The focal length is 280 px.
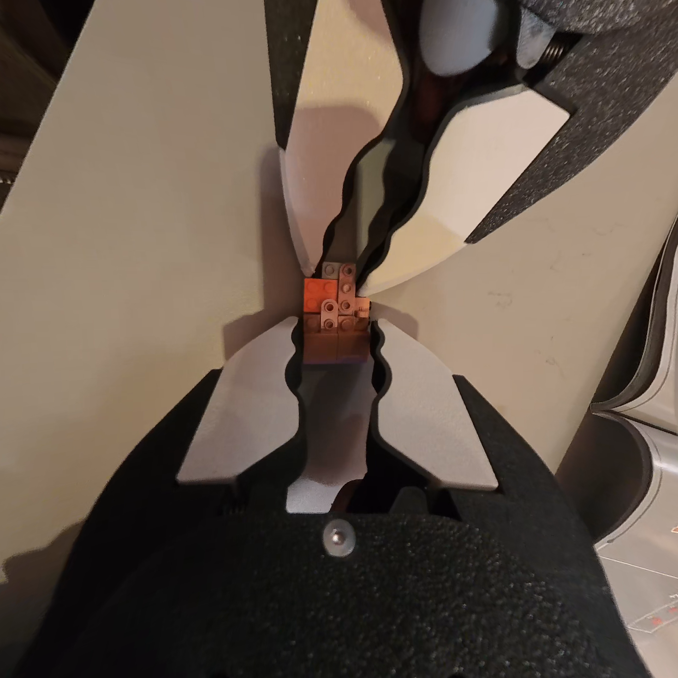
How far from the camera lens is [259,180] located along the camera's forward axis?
136 mm

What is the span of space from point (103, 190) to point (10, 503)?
163mm

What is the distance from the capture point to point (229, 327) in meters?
0.145

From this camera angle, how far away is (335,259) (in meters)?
0.145

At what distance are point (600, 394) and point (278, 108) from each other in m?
0.223

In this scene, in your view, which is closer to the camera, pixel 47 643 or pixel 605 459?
pixel 47 643

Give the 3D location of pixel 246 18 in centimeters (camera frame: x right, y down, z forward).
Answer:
(-4.1, -14.1, 12.5)

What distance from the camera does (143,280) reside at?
0.449ft

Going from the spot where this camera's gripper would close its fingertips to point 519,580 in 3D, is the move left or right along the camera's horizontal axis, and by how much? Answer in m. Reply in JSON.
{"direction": "right", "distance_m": 0.029}

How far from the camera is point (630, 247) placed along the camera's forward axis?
0.528 feet

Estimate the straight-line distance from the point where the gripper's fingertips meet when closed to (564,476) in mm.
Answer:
175

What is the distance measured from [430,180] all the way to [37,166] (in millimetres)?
167

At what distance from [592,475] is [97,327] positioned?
0.296 m

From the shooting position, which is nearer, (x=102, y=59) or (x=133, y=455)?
(x=133, y=455)

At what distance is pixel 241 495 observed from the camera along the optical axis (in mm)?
64

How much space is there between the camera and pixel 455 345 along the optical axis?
15.9 cm

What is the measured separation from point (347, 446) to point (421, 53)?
16.8 centimetres

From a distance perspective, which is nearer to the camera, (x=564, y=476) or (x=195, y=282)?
(x=195, y=282)

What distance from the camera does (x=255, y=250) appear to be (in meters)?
0.140

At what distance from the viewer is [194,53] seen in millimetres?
125

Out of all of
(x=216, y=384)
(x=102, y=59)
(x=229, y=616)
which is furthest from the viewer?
(x=102, y=59)

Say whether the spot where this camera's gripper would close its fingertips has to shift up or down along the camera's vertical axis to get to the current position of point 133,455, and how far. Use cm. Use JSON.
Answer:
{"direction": "down", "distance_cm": 3.6}

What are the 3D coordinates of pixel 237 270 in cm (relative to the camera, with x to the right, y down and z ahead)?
(-5.0, -3.4, 14.1)

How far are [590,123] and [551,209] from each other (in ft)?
0.318

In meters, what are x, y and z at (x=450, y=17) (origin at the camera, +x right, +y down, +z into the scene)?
(0.030, -0.087, 0.077)

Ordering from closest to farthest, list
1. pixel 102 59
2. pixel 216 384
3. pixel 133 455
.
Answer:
pixel 133 455, pixel 216 384, pixel 102 59

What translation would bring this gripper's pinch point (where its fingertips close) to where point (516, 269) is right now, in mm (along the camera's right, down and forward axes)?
(98, -30, 12)
